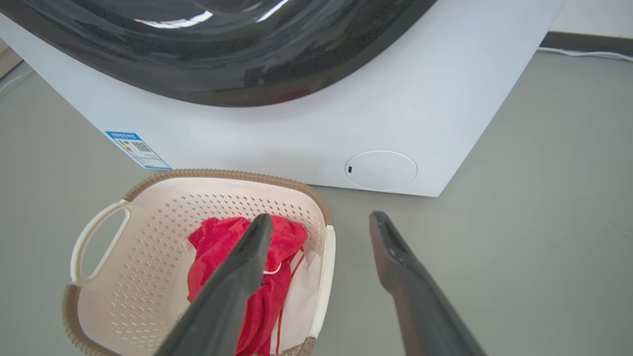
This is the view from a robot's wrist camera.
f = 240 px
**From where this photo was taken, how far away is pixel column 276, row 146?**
36.0 centimeters.

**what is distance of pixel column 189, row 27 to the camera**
21.7 centimeters.

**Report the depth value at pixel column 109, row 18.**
21.4 centimeters.

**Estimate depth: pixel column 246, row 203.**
37.2 centimeters.

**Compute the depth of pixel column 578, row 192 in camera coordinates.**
41.7 centimeters.

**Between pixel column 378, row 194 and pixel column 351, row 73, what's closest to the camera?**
Pixel column 351, row 73.

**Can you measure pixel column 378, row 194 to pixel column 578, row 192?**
36.5 centimeters.

